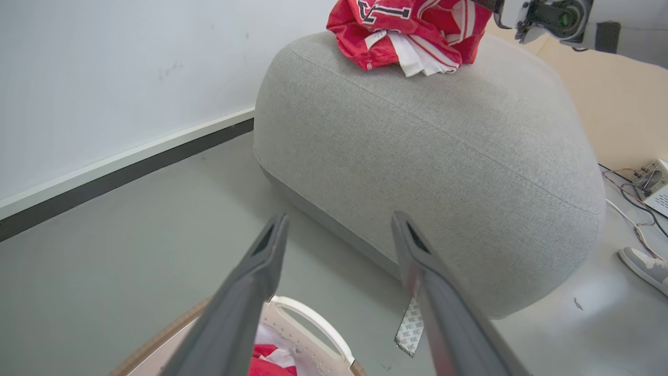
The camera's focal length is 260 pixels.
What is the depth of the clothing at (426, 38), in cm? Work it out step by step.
True size ~ 20.6 cm
Opposite edges: (336, 38), (481, 38)
Size in the image = 481 - 336 = 145 px
Depth = focal length * true size / size in the image = 260 * 20.6 / 145 = 36.9 cm
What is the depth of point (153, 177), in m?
0.550
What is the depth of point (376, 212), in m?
0.396
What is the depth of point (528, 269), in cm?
31.7
